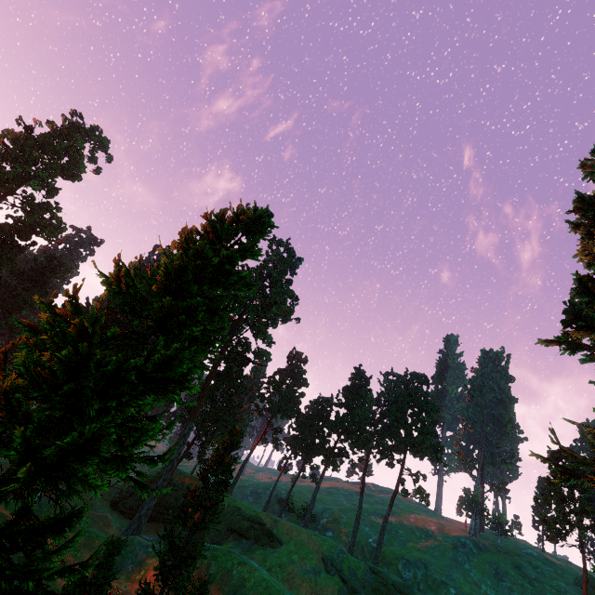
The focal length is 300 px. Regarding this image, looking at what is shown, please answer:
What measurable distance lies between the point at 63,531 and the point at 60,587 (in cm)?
2108

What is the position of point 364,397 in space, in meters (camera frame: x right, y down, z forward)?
(13.64, 20.22, 60.19)

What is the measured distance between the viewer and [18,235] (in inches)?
1932

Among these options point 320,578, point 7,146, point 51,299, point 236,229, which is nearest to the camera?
point 51,299

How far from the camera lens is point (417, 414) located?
197 feet

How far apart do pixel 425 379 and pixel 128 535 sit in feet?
188

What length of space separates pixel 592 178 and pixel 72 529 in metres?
64.9

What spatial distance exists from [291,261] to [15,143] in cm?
5209

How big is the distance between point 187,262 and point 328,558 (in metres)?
48.0

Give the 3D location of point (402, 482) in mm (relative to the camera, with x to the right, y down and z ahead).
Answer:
(20160, 35571, 57344)

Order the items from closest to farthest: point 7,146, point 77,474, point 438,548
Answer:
point 77,474 → point 7,146 → point 438,548

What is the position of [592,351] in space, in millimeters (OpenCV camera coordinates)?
(28587, 5267, 28812)

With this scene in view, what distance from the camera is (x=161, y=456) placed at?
991 centimetres

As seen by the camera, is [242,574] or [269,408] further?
[269,408]

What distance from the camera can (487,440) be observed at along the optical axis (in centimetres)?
7794

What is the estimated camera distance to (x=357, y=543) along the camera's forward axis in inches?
2213

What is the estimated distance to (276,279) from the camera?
5938cm

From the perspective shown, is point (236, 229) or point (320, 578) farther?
point (320, 578)

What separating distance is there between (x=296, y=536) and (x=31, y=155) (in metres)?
76.8

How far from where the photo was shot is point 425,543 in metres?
59.9

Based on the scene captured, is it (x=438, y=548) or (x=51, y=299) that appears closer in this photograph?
(x=51, y=299)

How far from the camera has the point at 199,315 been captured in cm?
1136

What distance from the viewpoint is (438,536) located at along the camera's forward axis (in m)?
62.0
